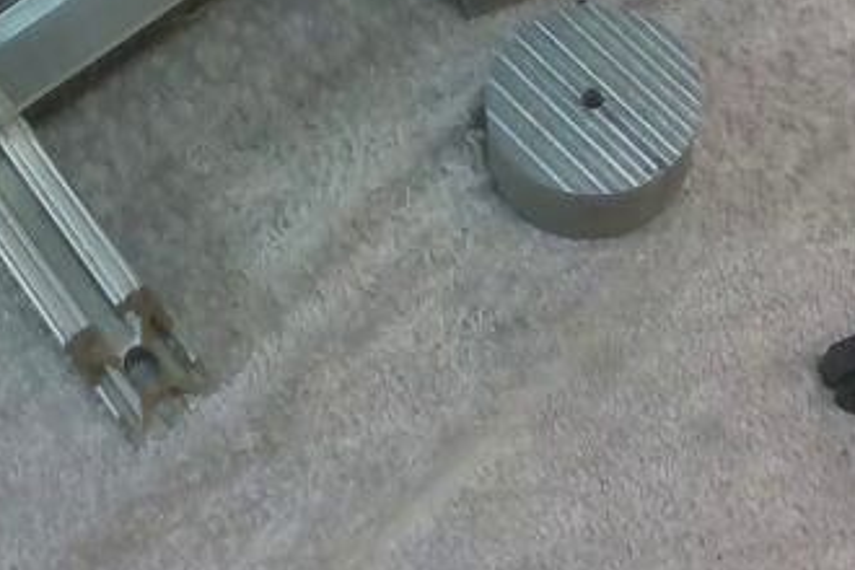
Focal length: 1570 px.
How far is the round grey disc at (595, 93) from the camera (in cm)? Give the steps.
True size: about 5.3 cm
Endpoints: (568, 233), (612, 12)
Size in the image = sqrt((612 - 568)^2 + (233 - 12)^2) = 225 px
Depth = focal length * true size / size in the image = 1570 * 5.3 / 225 = 37.0 cm
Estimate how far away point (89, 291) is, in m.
0.375
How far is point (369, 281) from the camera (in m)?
0.389
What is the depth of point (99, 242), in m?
0.377
